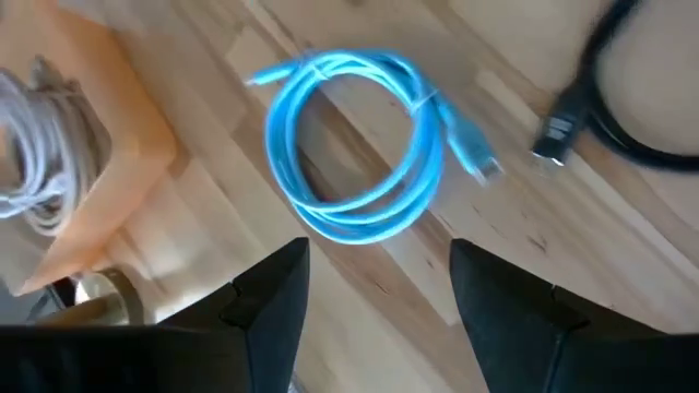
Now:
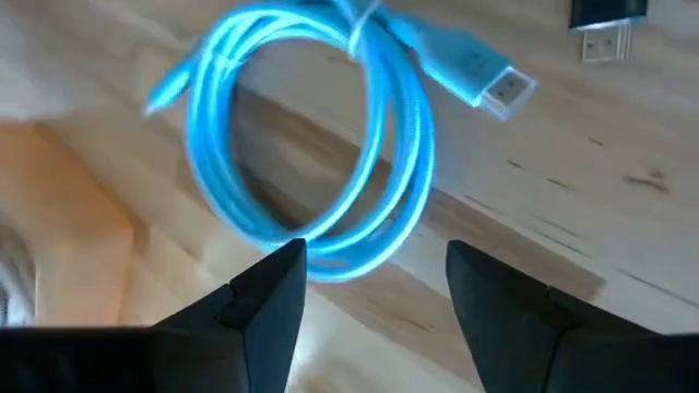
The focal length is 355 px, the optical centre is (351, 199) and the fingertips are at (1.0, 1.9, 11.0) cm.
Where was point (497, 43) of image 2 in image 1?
[491, 139]
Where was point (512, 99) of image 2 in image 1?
[489, 175]
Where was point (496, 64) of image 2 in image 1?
[488, 156]
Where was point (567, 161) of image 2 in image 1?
[505, 219]
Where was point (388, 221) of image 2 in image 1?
[390, 218]
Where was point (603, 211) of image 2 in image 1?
[512, 252]
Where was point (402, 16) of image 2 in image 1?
[447, 104]
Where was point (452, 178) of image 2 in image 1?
[438, 206]
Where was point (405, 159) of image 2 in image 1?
[416, 187]
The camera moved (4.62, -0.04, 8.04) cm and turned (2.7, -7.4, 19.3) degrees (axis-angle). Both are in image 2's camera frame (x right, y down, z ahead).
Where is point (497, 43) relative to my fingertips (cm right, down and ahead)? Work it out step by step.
In image 1: (491, 139)
Lens distortion: small
Without the rotation = (491, 139) rotated by (-2.7, 7.4, -19.3) degrees = (517, 100)
Disparity in y = 100 - 43 = 57 px
Pixels from centre = 100 - 199 = -99 px
Depth = (focal length · move down - pixels from centre · move ahead) / disparity = (355 · (-0.04) - (-99) · 8.04) / 57 = (-14.2 - (-795.96)) / 57 = 781.76 / 57 = 13.7 cm
Right of the camera = (x - centre x) · depth / focal length = (497 - 351) · 13.7 / 355 = 5.6 cm
Down from the camera = (y - centre y) · depth / focal length = (43 - 199) · 13.7 / 355 = -6.0 cm
From the fingertips = (right, down, depth) - fingertips = (5.6, -6.0, 13.7) - (1.0, 1.9, 11.0) = (4.6, -7.9, 2.7) cm
Would the fingertips close on that exact spot? no
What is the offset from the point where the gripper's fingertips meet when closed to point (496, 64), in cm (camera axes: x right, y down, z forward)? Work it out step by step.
In image 1: (488, 156)
Lens distortion: small
Without the rotation = (488, 156) rotated by (-2.7, 7.4, -19.3) degrees = (521, 118)
Disparity in y = 118 - 64 = 54 px
Pixels from centre = 118 - 199 = -81 px
Depth = (focal length · move down - pixels from centre · move ahead) / disparity = (355 · (-0.04) - (-81) · 8.04) / 54 = (-14.2 - (-651.24)) / 54 = 637.04 / 54 = 11.8 cm
Right of the camera = (x - centre x) · depth / focal length = (496 - 351) · 11.8 / 355 = 4.8 cm
Down from the camera = (y - centre y) · depth / focal length = (64 - 199) · 11.8 / 355 = -4.5 cm
From the fingertips = (right, down, depth) - fingertips = (4.8, -4.5, 11.8) - (1.0, 1.9, 11.0) = (3.8, -6.4, 0.8) cm
Would the fingertips close on that exact spot? no
